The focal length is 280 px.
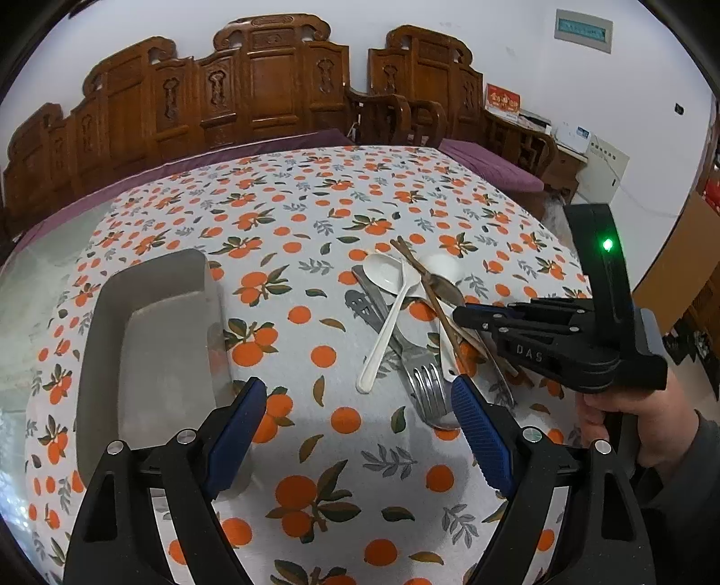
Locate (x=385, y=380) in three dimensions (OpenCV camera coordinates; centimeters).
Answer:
(2.1, 5.9, 21.2)

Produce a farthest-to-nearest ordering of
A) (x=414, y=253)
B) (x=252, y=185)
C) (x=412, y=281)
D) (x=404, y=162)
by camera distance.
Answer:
1. (x=404, y=162)
2. (x=252, y=185)
3. (x=414, y=253)
4. (x=412, y=281)

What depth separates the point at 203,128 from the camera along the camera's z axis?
2.860ft

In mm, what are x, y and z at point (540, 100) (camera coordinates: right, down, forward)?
(1246, -1414, 1188)

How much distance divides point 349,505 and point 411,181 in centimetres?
50.5

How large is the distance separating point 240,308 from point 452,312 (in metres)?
0.198

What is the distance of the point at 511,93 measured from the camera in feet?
3.733

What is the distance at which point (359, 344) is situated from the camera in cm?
23.3

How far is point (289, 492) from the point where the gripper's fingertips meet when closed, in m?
0.101

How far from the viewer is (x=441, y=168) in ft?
1.853

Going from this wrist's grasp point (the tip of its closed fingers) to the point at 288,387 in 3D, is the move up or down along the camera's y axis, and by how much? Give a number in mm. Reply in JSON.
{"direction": "down", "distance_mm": 28}

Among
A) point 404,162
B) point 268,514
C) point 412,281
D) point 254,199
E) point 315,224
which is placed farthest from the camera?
point 404,162

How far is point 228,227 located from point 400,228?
23.4 cm

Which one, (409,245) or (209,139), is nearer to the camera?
(409,245)

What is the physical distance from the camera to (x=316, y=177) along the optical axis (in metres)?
0.459

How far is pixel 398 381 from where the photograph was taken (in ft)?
0.698

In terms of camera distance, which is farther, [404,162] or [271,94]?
[271,94]

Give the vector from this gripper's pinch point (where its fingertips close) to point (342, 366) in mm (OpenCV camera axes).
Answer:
(-14, 13, 88)

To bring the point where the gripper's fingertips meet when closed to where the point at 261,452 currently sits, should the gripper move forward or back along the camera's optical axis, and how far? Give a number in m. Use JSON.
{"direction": "forward", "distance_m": 0.034}

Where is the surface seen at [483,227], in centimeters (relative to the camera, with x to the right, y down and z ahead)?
(19.3, -12.1, 38.7)

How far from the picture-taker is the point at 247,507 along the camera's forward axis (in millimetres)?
136

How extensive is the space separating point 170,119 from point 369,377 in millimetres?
1330

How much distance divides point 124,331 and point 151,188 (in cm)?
42.5

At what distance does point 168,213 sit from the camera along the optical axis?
1.199 feet

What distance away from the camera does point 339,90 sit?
98.0cm

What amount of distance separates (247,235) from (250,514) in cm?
30.8

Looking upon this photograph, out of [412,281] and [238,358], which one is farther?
[412,281]
